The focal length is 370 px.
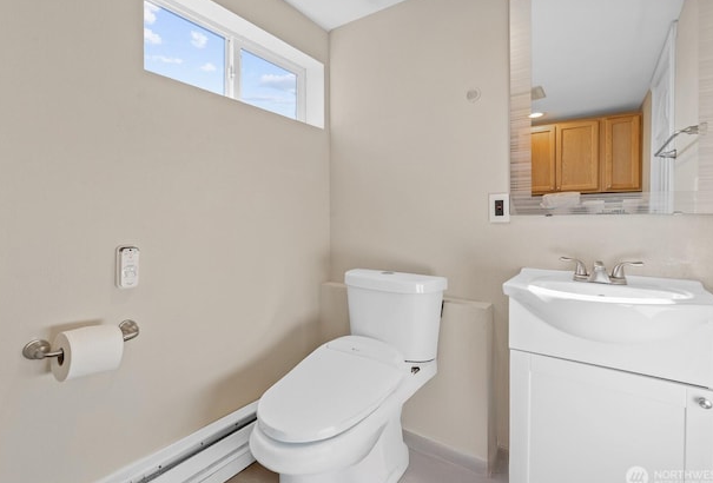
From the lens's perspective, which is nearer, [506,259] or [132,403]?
[132,403]

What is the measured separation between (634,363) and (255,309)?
137cm

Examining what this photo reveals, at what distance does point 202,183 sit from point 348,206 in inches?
30.3

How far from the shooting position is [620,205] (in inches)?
50.3

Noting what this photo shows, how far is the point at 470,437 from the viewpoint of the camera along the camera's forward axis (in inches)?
59.5

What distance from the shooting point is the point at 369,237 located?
186 centimetres

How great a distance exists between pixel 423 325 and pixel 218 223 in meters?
0.91

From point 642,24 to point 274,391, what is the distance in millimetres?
1758

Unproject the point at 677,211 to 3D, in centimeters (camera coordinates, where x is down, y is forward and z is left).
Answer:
(-10, 119, -105)

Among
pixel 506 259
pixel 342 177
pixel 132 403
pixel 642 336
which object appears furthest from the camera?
pixel 342 177

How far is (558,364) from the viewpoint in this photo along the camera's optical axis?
112 centimetres

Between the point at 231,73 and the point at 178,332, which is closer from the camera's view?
the point at 178,332

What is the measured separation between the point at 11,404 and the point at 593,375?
1626mm

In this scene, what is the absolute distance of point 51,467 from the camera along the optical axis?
107cm

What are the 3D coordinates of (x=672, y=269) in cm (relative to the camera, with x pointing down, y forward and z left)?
(9, 121, -105)

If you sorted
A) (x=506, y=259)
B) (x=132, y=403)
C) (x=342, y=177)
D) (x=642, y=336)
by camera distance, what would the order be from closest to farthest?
(x=642, y=336) < (x=132, y=403) < (x=506, y=259) < (x=342, y=177)

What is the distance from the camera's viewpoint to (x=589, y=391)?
1.08m

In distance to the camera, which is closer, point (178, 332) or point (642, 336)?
point (642, 336)

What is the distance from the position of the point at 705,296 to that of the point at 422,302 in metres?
0.84

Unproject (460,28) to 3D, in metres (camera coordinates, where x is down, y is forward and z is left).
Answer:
(-0.92, 1.58, -0.45)

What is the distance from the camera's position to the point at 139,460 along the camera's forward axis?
1.25m

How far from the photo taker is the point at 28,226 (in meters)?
1.01

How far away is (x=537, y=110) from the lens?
142cm
